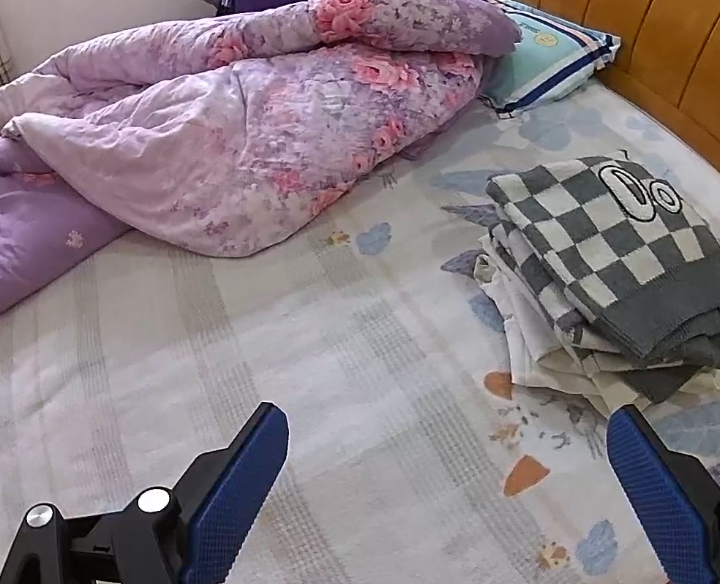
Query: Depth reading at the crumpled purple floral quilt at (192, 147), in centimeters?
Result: Roughly 71.5 cm
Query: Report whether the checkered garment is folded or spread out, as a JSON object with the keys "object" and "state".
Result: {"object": "checkered garment", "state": "folded"}
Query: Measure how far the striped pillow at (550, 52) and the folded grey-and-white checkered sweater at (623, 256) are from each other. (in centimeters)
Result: Roughly 69.5 cm
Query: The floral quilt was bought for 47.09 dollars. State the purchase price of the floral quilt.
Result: 47.09 dollars
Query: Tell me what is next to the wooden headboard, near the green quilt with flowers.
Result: A pillow; the flowered quilt is purple and pink, not green.
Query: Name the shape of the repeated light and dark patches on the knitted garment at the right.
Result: Squares
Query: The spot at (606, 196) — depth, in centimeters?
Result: Roughly 53.0 cm
